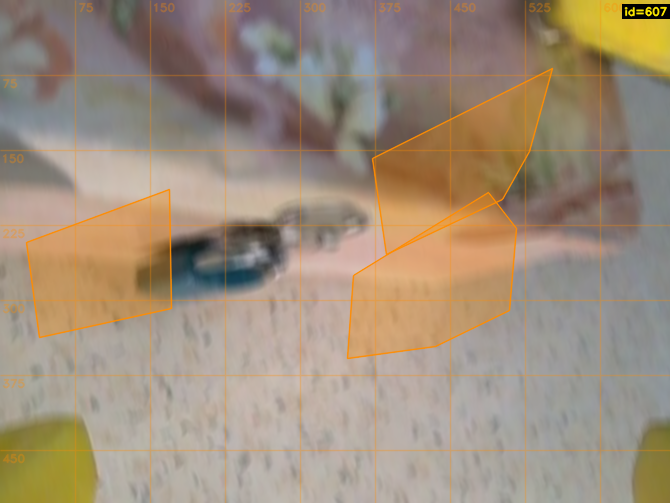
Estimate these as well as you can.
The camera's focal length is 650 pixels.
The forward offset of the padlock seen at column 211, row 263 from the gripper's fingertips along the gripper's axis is 0.063m.
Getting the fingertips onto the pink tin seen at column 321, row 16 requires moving 0.010m to the left, 0.047m up and 0.078m forward.
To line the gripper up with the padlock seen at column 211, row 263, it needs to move 0.036m to the left.
